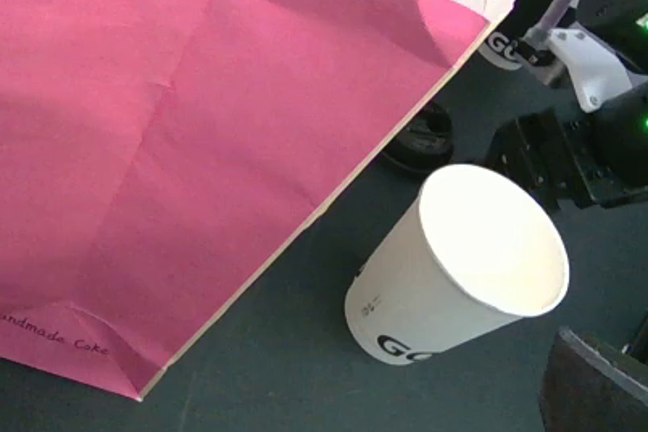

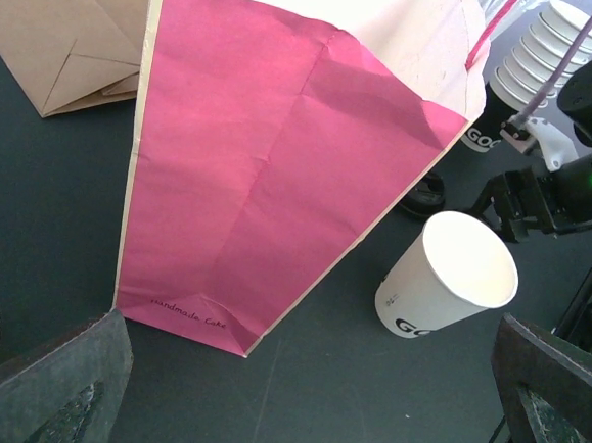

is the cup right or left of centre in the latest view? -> Right.
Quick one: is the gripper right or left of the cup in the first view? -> Left.
